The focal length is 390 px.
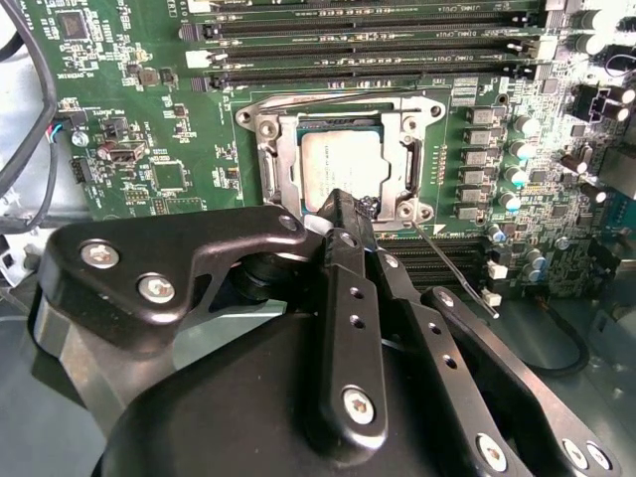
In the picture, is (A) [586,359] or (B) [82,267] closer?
(B) [82,267]

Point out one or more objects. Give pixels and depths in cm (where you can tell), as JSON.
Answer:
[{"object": "thin wire locking lever", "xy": [455, 270]}, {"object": "cpu cover", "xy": [279, 159], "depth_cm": 19.9}]

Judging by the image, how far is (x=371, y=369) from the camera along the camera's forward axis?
0.072 m

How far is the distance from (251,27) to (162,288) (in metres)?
0.143

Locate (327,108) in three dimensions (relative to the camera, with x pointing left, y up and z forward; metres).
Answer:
(-0.005, 0.062, 0.191)

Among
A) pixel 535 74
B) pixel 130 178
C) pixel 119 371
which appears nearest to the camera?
pixel 119 371

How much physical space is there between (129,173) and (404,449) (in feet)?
0.653

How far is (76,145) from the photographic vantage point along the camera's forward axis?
0.205 metres

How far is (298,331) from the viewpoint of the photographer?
85 millimetres

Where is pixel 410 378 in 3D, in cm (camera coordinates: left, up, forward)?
(-2.0, -3.0, 8.3)

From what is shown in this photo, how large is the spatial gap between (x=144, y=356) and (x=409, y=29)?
0.169 meters

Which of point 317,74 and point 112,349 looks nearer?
point 112,349

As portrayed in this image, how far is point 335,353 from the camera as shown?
7.3 centimetres

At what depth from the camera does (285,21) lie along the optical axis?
0.172 metres

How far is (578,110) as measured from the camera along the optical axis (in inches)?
7.43

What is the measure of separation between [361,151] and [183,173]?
0.313 feet

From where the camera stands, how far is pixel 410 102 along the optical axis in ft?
0.620

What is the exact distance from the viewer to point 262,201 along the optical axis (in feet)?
0.715
